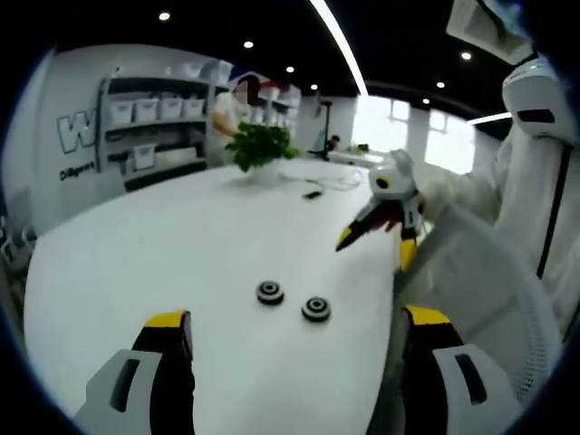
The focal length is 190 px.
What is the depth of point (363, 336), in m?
0.23
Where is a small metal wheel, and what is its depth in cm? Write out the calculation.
Pixel: (268, 292)
Edge pixels: (256, 293), (283, 293)
Span in pixels = 283 - 256 = 27 px
Real span: about 4.1 cm
Distance = focal length * real span / span in pixels = 190 * 4.1 / 27 = 28.9 cm
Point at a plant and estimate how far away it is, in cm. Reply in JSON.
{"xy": [256, 145], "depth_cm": 80.5}
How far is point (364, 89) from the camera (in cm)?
365.6
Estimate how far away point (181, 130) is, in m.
2.15
